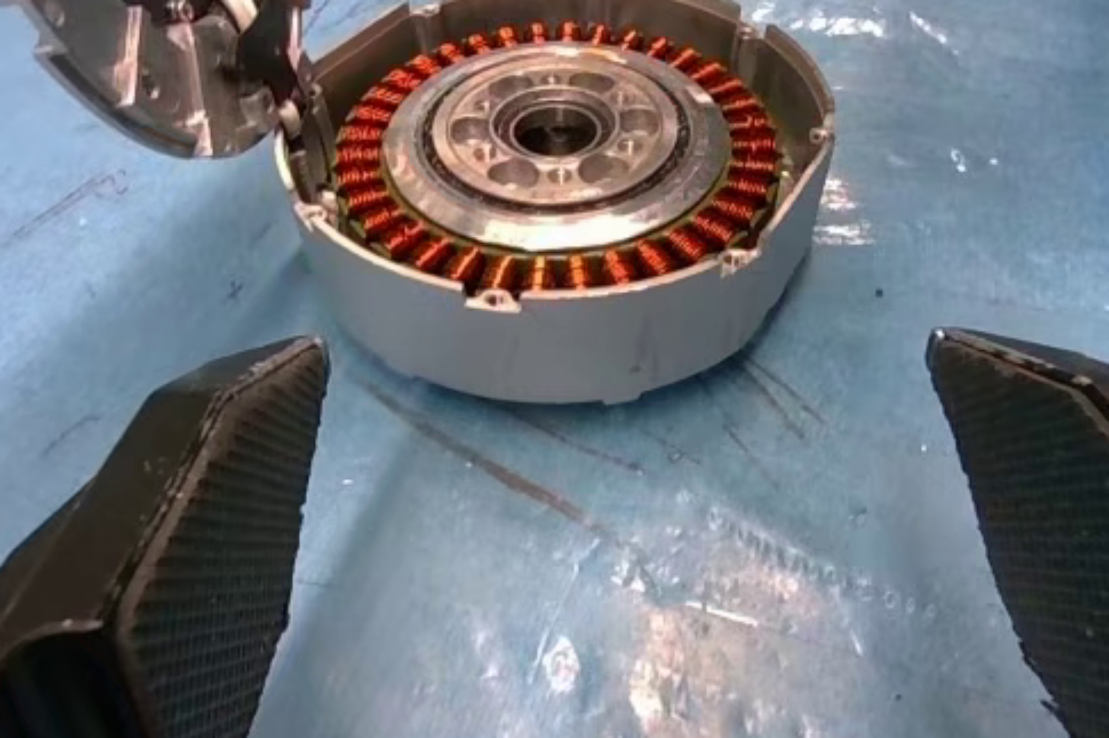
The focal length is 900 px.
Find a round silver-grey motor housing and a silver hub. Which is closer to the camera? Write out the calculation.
Round silver-grey motor housing: at (609, 343), depth: about 12.8 cm
Silver hub: at (547, 147), depth: about 16.6 cm
Comparison: 12.8 < 16.6
Closer: round silver-grey motor housing
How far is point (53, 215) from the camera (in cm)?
18.5
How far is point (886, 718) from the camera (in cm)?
11.0
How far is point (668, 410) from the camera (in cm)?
14.5
